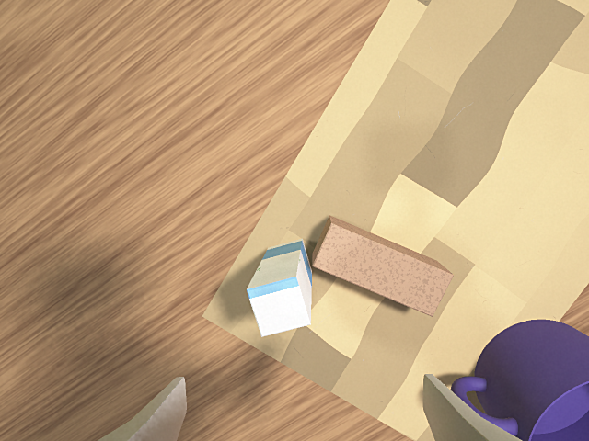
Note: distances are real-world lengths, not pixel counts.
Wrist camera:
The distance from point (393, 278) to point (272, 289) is 9 cm.
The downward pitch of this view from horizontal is 81 degrees.
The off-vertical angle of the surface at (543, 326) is 3 degrees.
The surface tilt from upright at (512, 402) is 1 degree.
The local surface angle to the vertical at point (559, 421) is 90 degrees.
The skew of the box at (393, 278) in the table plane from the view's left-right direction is 23 degrees.
